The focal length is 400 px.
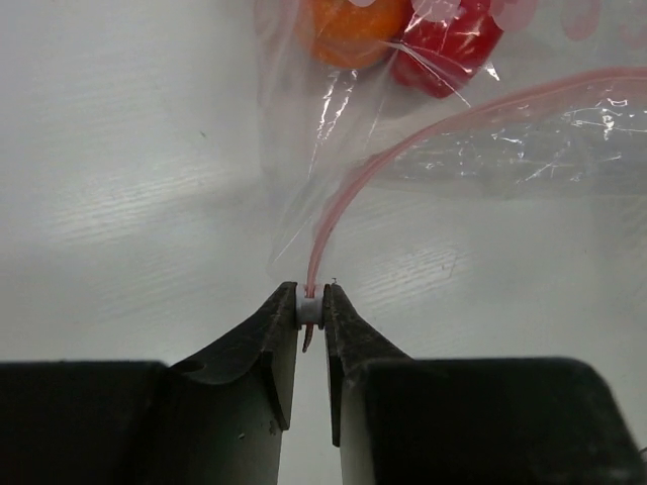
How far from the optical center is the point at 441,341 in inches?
11.06

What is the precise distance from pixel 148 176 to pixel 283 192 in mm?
78

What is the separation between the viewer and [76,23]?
0.208 m

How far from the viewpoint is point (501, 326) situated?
29.1 centimetres

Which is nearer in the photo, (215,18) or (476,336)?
(215,18)

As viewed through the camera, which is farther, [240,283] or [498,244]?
[498,244]

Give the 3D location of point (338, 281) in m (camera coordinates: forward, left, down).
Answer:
(0.257, -0.008, 0.022)

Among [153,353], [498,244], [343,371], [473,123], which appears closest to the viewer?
[343,371]

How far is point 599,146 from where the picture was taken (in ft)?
0.941

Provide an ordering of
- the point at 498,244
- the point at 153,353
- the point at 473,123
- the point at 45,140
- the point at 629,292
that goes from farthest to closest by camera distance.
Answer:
the point at 629,292
the point at 498,244
the point at 473,123
the point at 153,353
the point at 45,140

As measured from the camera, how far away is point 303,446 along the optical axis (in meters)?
0.267

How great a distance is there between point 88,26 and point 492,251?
0.929 ft

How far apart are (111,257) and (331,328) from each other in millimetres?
178

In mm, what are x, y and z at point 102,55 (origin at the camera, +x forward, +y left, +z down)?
(212, 121, -105)

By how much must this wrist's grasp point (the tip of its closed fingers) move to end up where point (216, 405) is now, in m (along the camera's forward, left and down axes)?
(-0.103, 0.007, 0.002)

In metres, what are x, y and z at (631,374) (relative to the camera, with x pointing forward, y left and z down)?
(0.325, -0.253, 0.105)

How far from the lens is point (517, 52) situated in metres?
0.261

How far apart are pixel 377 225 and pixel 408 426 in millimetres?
231

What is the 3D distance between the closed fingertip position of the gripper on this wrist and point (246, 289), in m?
0.106

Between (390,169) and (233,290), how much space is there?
12.5 cm

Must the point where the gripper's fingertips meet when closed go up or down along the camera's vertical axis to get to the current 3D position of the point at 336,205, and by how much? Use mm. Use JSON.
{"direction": "up", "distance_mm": 43}

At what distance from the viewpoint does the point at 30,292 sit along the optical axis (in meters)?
0.218

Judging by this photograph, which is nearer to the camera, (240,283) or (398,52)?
(398,52)

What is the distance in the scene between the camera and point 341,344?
0.289 feet

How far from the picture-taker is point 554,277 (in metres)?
0.296

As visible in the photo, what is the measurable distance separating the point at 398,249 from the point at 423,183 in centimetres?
4.6

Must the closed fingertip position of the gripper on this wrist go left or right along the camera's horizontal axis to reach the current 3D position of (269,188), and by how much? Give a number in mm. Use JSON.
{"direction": "left", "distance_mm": 29}
